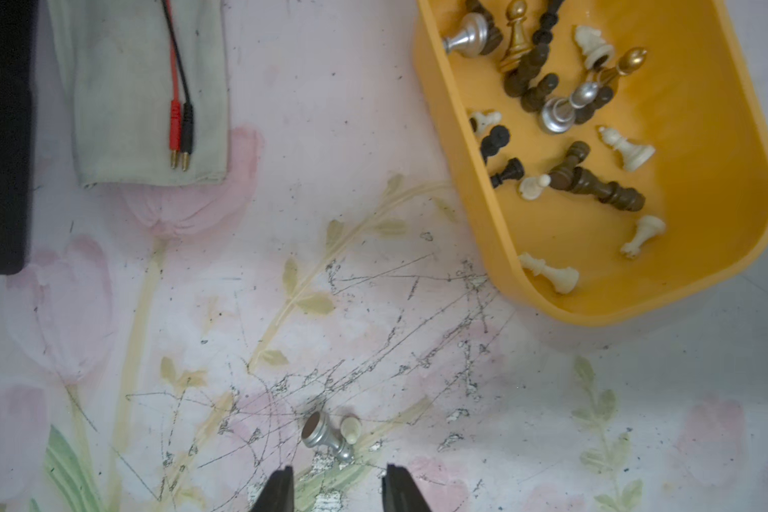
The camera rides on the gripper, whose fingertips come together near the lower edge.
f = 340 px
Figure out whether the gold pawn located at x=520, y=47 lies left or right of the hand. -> Right, as far as I can tell.
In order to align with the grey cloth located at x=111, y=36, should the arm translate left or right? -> For the grey cloth located at x=111, y=36, it's left.
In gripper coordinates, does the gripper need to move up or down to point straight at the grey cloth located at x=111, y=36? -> Shift up.
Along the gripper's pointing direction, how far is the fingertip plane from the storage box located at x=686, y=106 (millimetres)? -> About 185 millimetres, forward only.
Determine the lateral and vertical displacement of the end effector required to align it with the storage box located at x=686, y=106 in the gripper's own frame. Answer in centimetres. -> You'd move 22.4 centimetres right and 9.1 centimetres up.
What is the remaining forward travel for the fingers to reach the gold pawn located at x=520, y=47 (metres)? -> About 0.225 metres along the axis.
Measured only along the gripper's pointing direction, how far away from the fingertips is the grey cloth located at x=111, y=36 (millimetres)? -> I'd say 226 millimetres.
